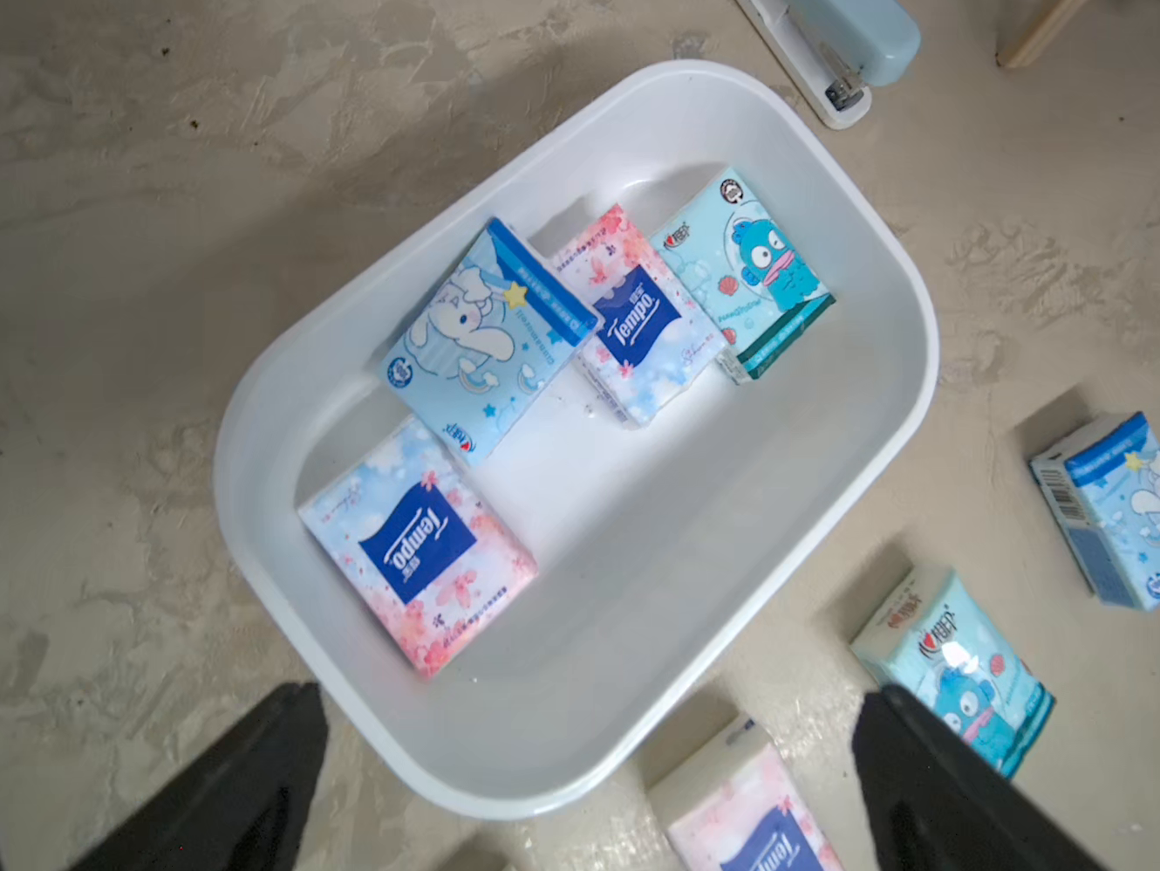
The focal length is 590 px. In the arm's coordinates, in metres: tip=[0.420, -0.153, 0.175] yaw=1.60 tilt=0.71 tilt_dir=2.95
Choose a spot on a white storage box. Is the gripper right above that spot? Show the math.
White storage box: at (665, 521)
Where the gripper would land: (528, 595)
Offset right in the picture ~ 0.059 m
Offset up in the picture ~ 0.028 m
Picture right, in the arm's axes = (cos(yaw), sin(yaw)) = (cos(1.60), sin(1.60)) = (-0.029, 1.000)
Picture up, in the arm's axes = (-sin(yaw), cos(yaw)) = (-1.000, -0.029)
Move = offset right * picture right + offset up * picture up = 0.059 * (-0.029, 1.000) + 0.028 * (-1.000, -0.029) = (-0.030, 0.058) m
Goal = tip + move = (0.420, -0.153) + (-0.030, 0.058) = (0.390, -0.095) m
Distance to move = sqrt((-0.030)**2 + 0.058**2) = 0.065 m
Lined up (within 0.02 m)? 0.065 >= 0.02, so no
